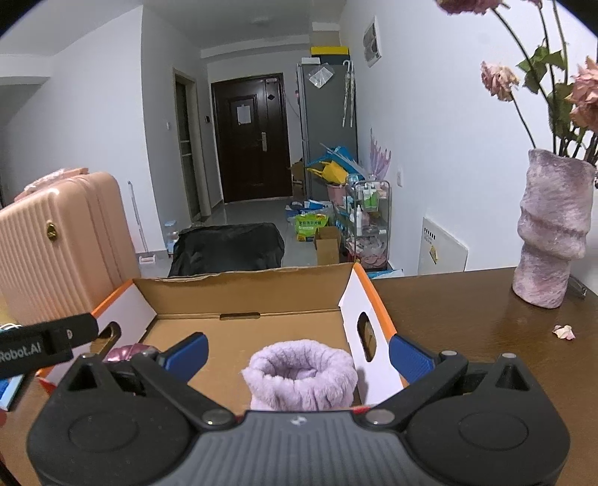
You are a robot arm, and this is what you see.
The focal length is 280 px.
**Question:** Figure out whether the spot at (456, 282) or the spot at (142, 217) is nearer the camera.
**Answer:** The spot at (456, 282).

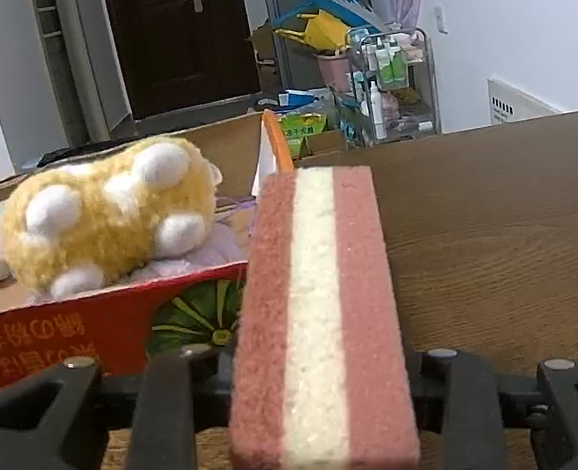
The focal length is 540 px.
**Question:** Figure out whether the spot at (336, 322) or the spot at (491, 91) is nearer the camera.
**Answer:** The spot at (336, 322).

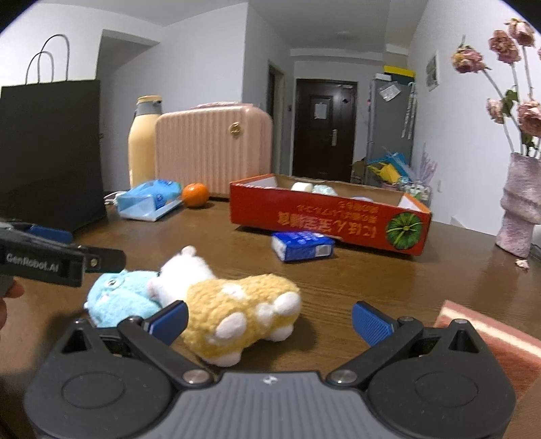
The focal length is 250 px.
**Question:** Figure out whether the spot at (211, 303) or the spot at (353, 294) is nearer the camera.
**Answer:** The spot at (211, 303).

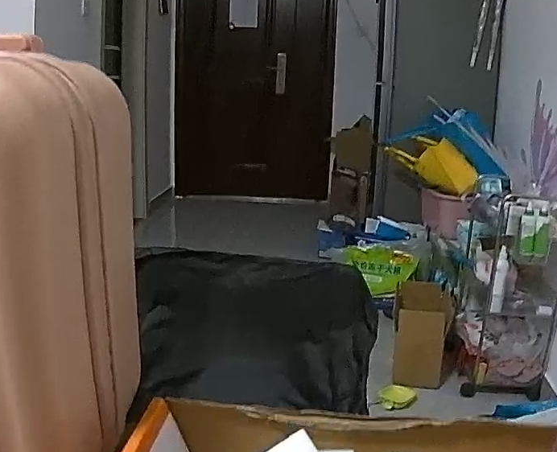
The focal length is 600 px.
**Question:** Figure out whether the spot at (535, 316) or the spot at (455, 240) is nearer the camera.
**Answer:** The spot at (535, 316).

